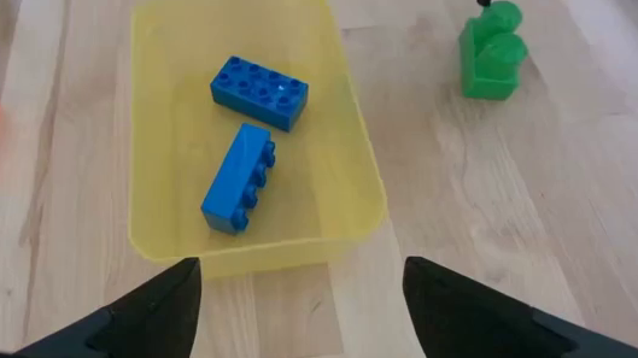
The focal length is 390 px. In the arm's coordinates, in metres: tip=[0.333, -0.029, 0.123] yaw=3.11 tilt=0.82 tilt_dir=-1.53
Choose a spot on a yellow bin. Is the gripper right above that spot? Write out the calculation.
Yellow bin: pixel (268, 24)
Going straight down, the gripper lands at: (297, 336)
Gap right in the picture: about -0.015 m
Gap up in the picture: about 0.208 m
Picture right, in the arm's axes = (cos(yaw), sin(yaw)) = (cos(3.11), sin(3.11)) = (-1.000, 0.032)
Picture up, in the arm's axes = (-sin(yaw), cos(yaw)) = (-0.032, -1.000)
Move = gap right * picture right + gap up * picture up = -0.015 * (-1.000, 0.032) + 0.208 * (-0.032, -1.000) = (0.008, -0.208) m
Goal = tip + move = (0.333, -0.029) + (0.008, -0.208) = (0.341, -0.237) m
Length of the move = sqrt(0.008^2 + (-0.208)^2) = 0.208 m
Lined up (within 0.02 m)? 0.208 >= 0.02, so no
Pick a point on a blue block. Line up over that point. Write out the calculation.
Blue block: pixel (259, 93)
Going straight down, the gripper lands at: (297, 336)
Gap right in the picture: about -0.021 m
Gap up in the picture: about 0.156 m
Picture right, in the arm's axes = (cos(yaw), sin(yaw)) = (cos(3.11), sin(3.11)) = (-1.000, 0.032)
Picture up, in the arm's axes = (-sin(yaw), cos(yaw)) = (-0.032, -1.000)
Move = gap right * picture right + gap up * picture up = -0.021 * (-1.000, 0.032) + 0.156 * (-0.032, -1.000) = (0.016, -0.157) m
Goal = tip + move = (0.333, -0.029) + (0.016, -0.157) = (0.349, -0.186) m
Length of the move = sqrt(0.016^2 + (-0.157)^2) = 0.158 m
Lined up before the move (within 0.02 m)? 0.158 >= 0.02, so no
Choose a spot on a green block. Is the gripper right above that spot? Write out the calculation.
Green block: pixel (493, 48)
Going straight down, the gripper lands at: (297, 336)
Gap right in the picture: about 0.138 m
Gap up in the picture: about 0.180 m
Picture right, in the arm's axes = (cos(yaw), sin(yaw)) = (cos(3.11), sin(3.11)) = (-1.000, 0.032)
Picture up, in the arm's axes = (-sin(yaw), cos(yaw)) = (-0.032, -1.000)
Move = gap right * picture right + gap up * picture up = 0.138 * (-1.000, 0.032) + 0.180 * (-0.032, -1.000) = (-0.144, -0.176) m
Goal = tip + move = (0.333, -0.029) + (-0.144, -0.176) = (0.189, -0.205) m
Length of the move = sqrt((-0.144)^2 + (-0.176)^2) = 0.227 m
Lined up (within 0.02 m)? 0.227 >= 0.02, so no
